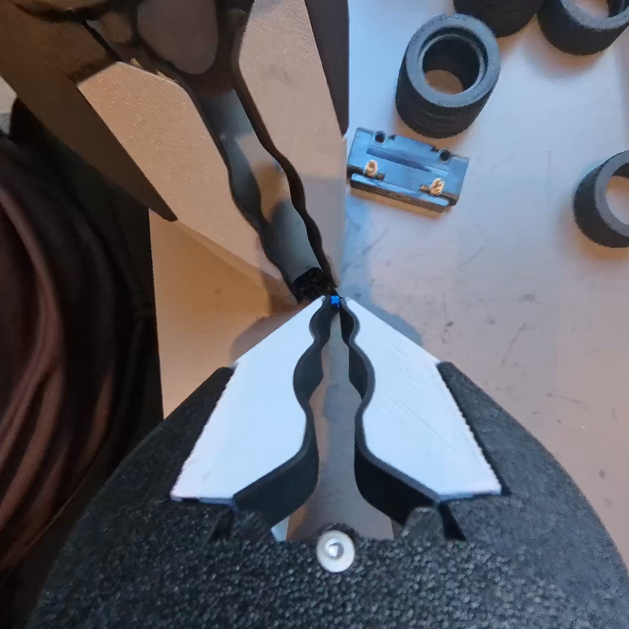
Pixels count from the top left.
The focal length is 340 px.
(1) depth of the point at (262, 6)
Solution: 10.0 cm
(2) Distance of the point at (346, 438) from the lens?
Solution: 16.1 cm
(3) The point at (510, 26) vs the point at (533, 533), which is nearer the lens?
Solution: The point at (533, 533)
(4) Camera-to-point at (535, 544) range?
Solution: 5.1 cm
(5) Tell me whether the point at (209, 91) is closer to the camera than the point at (168, 457).
Solution: No
(6) In three-dimensional space, how far apart are the point at (510, 26) and the point at (346, 438)?
Solution: 21.7 cm
(7) How far are the point at (168, 457) and the point at (535, 544) from each other?
Solution: 7.1 cm
